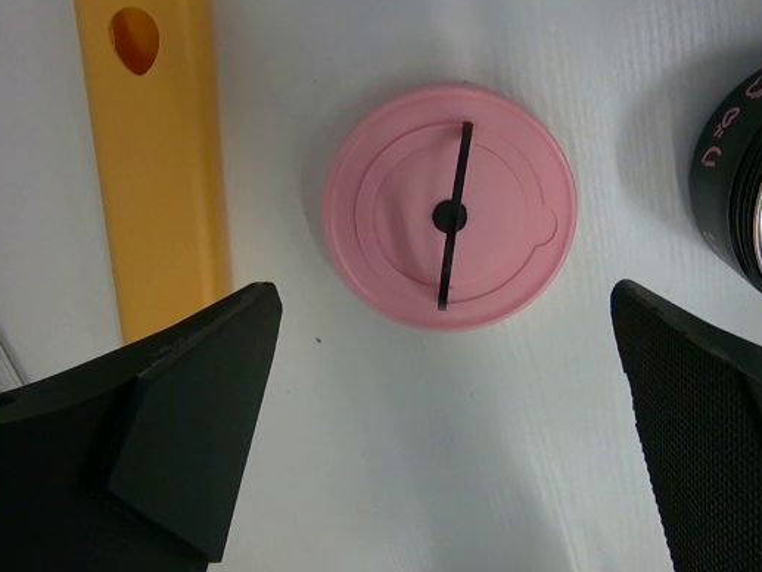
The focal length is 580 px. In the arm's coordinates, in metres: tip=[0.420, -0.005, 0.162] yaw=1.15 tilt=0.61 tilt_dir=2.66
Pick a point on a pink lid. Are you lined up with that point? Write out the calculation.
Pink lid: at (391, 180)
Spot straight below the gripper: (432, 189)
Gap right in the image: about -0.019 m
Gap up in the image: about 0.005 m
Image right, in the arm's axes = (cos(yaw), sin(yaw)) = (cos(1.15), sin(1.15)) = (0.408, 0.913)
Image up, in the arm's axes = (-sin(yaw), cos(yaw)) = (-0.913, 0.408)
Move = gap right * image right + gap up * image up = -0.019 * (0.408, 0.913) + 0.005 * (-0.913, 0.408) = (-0.012, -0.015) m
Target = tip + move = (0.420, -0.005) + (-0.012, -0.015) = (0.408, -0.020) m
Length of the move = sqrt((-0.012)^2 + (-0.015)^2) = 0.019 m
Lined up (within 0.02 m)? 0.019 < 0.02, so yes
